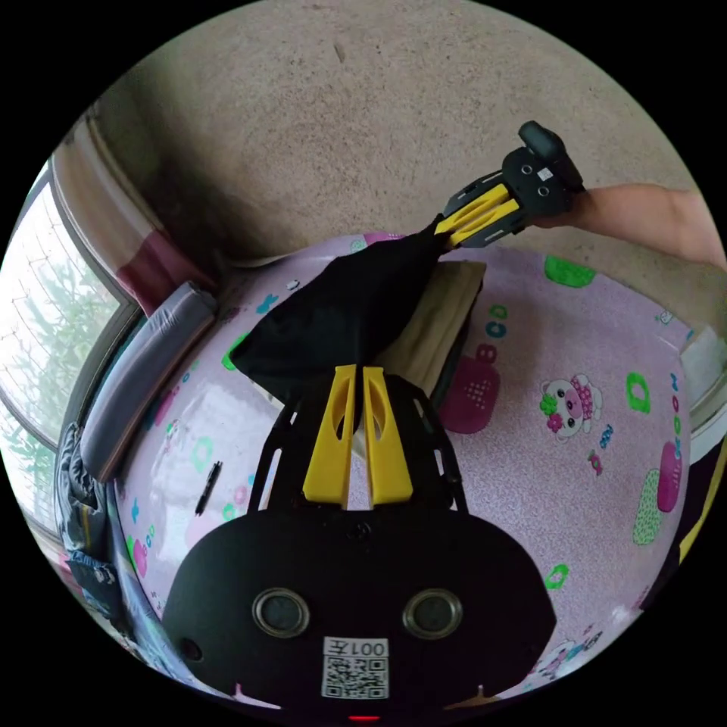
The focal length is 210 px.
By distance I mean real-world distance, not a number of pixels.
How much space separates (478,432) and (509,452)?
0.160ft

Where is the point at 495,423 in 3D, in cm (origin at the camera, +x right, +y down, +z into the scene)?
(16.9, 7.0, 24.7)

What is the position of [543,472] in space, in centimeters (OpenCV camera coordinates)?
(21.7, 12.6, 19.1)

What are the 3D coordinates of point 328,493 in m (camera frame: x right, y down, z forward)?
(-0.013, 0.039, 0.061)

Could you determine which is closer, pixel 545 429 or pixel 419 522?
pixel 419 522

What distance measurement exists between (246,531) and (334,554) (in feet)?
0.083

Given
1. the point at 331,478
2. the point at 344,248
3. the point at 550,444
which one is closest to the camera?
the point at 331,478

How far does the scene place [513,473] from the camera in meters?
0.206

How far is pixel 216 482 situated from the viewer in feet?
1.263

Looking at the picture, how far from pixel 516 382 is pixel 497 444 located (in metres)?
0.097

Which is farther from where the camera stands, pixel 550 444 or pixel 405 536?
pixel 550 444

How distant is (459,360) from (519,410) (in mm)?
117

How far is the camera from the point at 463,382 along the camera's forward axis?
0.291 meters

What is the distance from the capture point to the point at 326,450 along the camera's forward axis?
74mm

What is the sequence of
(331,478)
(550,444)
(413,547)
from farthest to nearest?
(550,444), (331,478), (413,547)

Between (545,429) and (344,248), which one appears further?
(344,248)

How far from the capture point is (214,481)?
387mm

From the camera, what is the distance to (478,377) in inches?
11.33

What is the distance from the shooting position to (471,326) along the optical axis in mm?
338

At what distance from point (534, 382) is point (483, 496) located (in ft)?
0.580

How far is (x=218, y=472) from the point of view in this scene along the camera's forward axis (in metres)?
0.398

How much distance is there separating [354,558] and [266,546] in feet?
0.076

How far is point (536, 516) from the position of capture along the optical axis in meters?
0.167
